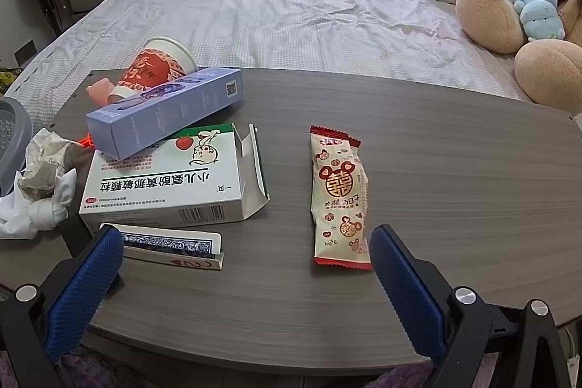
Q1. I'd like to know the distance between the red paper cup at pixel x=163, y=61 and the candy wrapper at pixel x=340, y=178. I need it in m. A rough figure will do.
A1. 0.20

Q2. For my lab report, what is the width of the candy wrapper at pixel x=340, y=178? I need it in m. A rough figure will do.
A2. 0.04

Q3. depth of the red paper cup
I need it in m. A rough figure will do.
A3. 0.29

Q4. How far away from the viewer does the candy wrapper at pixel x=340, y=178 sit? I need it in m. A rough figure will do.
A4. 0.23

